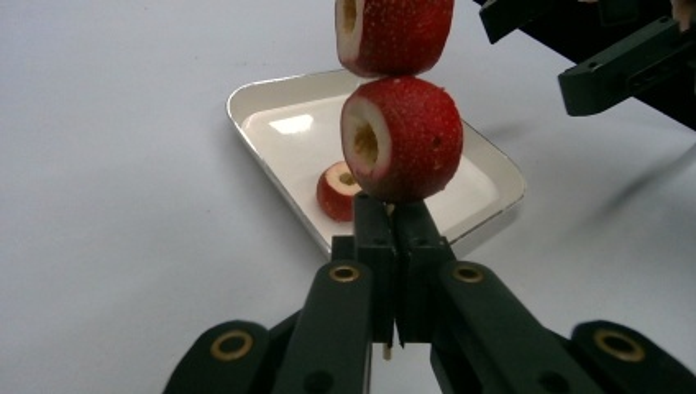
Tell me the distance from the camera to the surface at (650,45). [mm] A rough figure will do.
Close to 142mm.
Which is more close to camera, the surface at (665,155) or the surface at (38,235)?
The surface at (38,235) is closest.
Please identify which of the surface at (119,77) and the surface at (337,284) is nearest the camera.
Going with the surface at (337,284).
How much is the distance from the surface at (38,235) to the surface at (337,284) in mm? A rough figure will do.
148mm or so.
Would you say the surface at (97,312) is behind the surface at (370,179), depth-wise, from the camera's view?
yes
